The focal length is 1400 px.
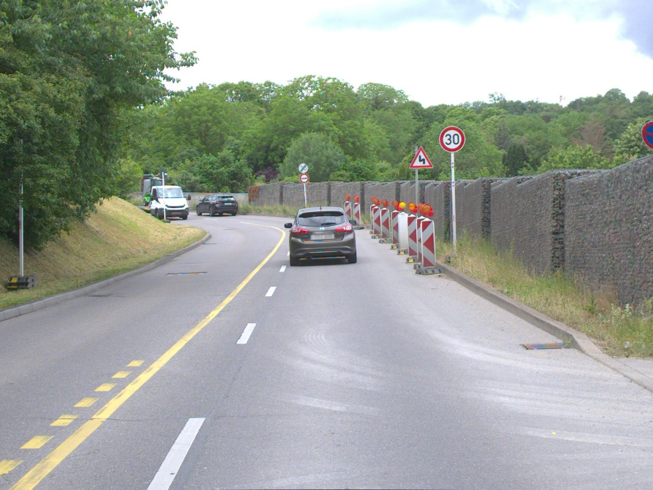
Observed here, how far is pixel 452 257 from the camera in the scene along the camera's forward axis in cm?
3504

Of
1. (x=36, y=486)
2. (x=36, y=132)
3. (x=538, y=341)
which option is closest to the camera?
(x=36, y=486)

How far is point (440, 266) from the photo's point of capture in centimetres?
3088

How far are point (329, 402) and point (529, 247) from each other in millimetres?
15840

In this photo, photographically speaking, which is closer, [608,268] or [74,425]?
[74,425]

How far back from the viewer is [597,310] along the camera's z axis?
58.3 feet

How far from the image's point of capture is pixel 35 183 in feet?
88.0

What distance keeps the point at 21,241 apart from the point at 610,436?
24556 millimetres

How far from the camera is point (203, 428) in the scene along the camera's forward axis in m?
10.2

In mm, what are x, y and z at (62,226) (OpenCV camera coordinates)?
(-6261, -432, 33170)

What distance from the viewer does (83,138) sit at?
1060 inches

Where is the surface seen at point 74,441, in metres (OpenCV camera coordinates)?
(-1.74, 1.34, 9.62)

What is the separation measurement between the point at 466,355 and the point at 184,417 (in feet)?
16.6

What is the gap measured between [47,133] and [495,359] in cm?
1616

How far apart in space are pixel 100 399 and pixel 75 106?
15938 mm

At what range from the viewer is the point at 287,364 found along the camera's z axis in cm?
1438

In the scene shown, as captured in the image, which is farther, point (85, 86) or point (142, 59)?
point (142, 59)

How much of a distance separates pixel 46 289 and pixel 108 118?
597cm

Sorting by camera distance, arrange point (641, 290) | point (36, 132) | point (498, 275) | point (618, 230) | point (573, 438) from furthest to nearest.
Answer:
1. point (36, 132)
2. point (498, 275)
3. point (618, 230)
4. point (641, 290)
5. point (573, 438)

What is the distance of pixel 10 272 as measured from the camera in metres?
28.5

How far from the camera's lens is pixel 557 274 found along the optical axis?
70.6 feet

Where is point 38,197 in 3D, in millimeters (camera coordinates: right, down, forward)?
(-5494, -896, 26642)

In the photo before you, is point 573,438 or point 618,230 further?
point 618,230
